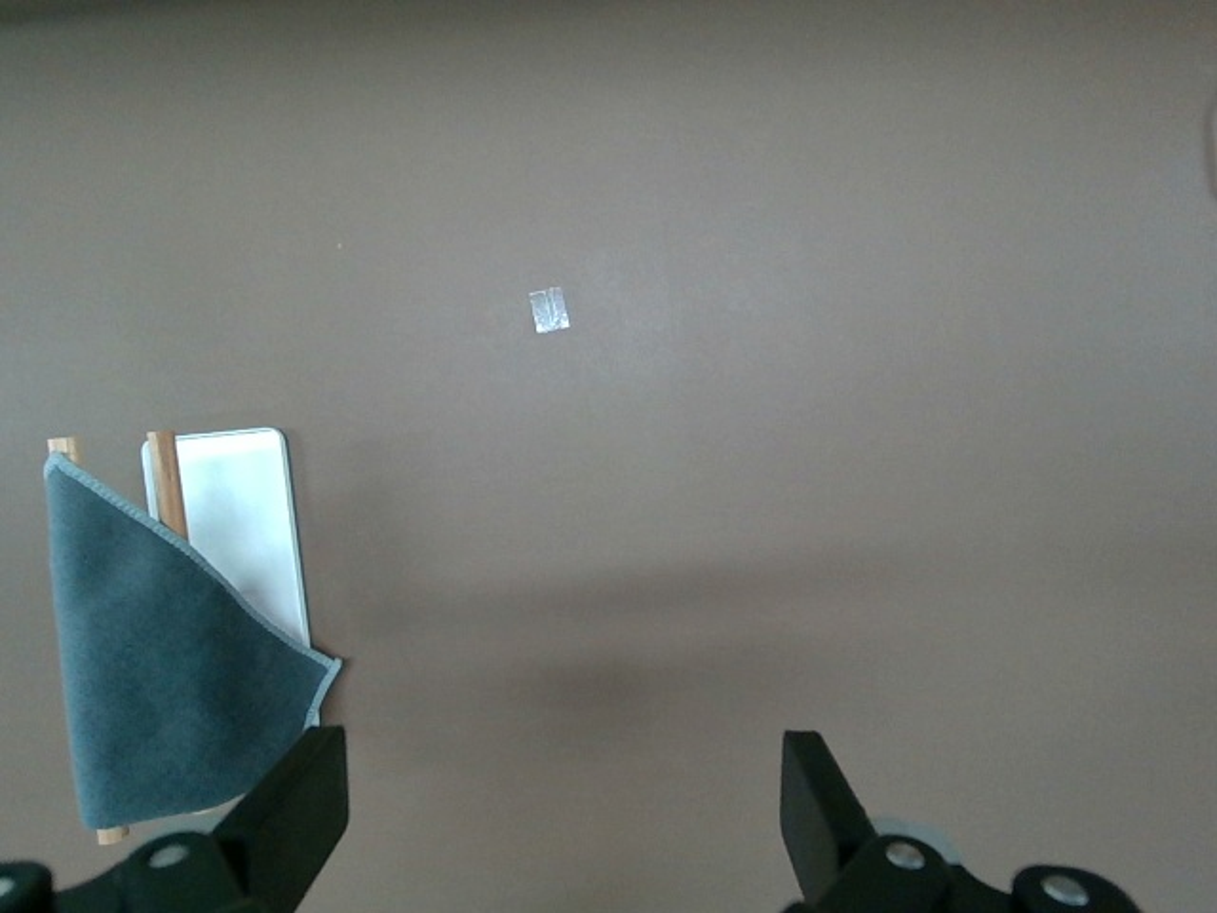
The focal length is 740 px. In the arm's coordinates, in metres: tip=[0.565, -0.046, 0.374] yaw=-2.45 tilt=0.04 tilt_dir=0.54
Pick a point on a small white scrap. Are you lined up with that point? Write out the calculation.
Small white scrap: pixel (552, 318)
Where the gripper would land: (621, 505)
Error right in the picture ≈ -0.049 m
Error up in the picture ≈ 0.139 m
Picture right, in the arm's axes = (cos(yaw), sin(yaw)) = (cos(-2.45), sin(-2.45)) = (-0.770, -0.638)
Picture up, in the arm's axes = (-sin(yaw), cos(yaw)) = (0.638, -0.770)
Move = error right · picture right + error up · picture up = -0.049 · (-0.770, -0.638) + 0.139 · (0.638, -0.770) = (0.126, -0.076) m
Goal = tip + move = (0.565, -0.046) + (0.126, -0.076) = (0.691, -0.122) m
Length of the move = √(0.126² + (-0.076)²) = 0.147 m
Lined up (within 0.02 m)? 0.147 ≥ 0.02, so no
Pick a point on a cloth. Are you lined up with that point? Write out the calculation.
Cloth: pixel (187, 693)
Where the gripper would land: (621, 505)
Error right in the picture ≈ -0.268 m
Error up in the picture ≈ -0.098 m
Picture right, in the arm's axes = (cos(yaw), sin(yaw)) = (cos(-2.45), sin(-2.45)) = (-0.770, -0.638)
Picture up, in the arm's axes = (-sin(yaw), cos(yaw)) = (0.638, -0.770)
Move = error right · picture right + error up · picture up = -0.268 · (-0.770, -0.638) + (-0.098) · (0.638, -0.770) = (0.144, 0.246) m
Goal = tip + move = (0.565, -0.046) + (0.144, 0.246) = (0.709, 0.200) m
Length of the move = √(0.144² + 0.246²) = 0.285 m
Lined up (within 0.02 m)? 0.285 ≥ 0.02, so no
